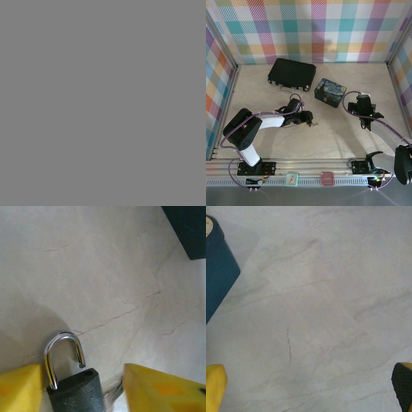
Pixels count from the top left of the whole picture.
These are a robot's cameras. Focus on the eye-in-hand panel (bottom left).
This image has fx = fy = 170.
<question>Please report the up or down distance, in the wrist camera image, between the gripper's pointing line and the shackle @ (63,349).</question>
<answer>Go 0.5 cm up.</answer>
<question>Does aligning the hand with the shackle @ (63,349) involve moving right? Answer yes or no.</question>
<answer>no</answer>
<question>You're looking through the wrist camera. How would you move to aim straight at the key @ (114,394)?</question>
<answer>Approximately 2.6 cm right and 4.9 cm down.</answer>
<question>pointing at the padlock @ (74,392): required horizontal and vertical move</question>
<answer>You'd go 0.4 cm left and 0.9 cm down.</answer>
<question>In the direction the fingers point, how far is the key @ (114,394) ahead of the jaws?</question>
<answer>2.4 cm or so.</answer>
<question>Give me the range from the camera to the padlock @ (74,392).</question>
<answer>Close to 9.2 cm.</answer>
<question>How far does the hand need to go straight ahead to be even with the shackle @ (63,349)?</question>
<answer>1.4 cm.</answer>
